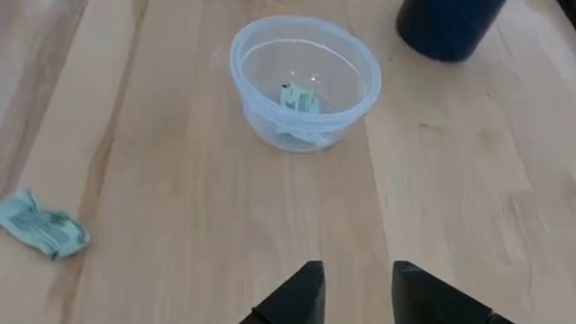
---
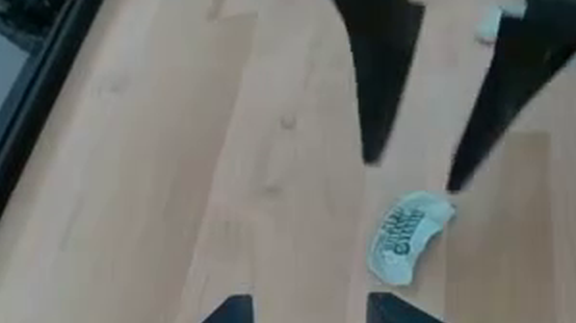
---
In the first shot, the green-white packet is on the left.
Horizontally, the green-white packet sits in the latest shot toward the right.
